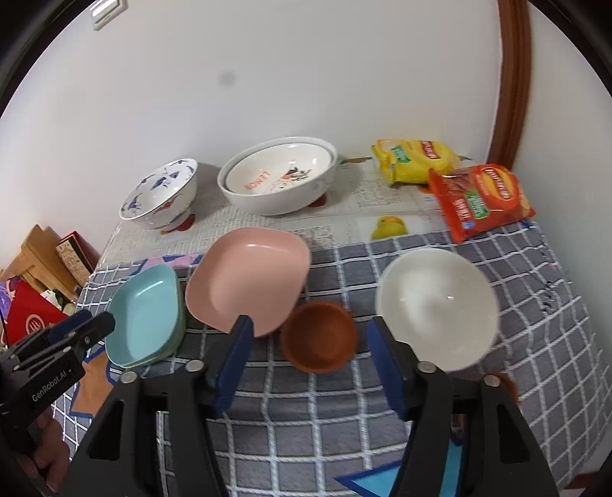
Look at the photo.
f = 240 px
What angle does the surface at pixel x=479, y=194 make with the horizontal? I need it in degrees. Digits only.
22
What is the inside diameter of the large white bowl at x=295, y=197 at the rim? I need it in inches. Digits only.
7.5
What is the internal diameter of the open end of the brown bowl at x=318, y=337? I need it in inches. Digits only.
2.5
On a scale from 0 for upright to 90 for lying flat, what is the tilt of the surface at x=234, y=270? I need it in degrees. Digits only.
85
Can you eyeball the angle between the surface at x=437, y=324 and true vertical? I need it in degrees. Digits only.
76
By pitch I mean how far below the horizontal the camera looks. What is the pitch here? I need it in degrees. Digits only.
48
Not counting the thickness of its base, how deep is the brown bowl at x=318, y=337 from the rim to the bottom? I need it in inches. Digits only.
0.8
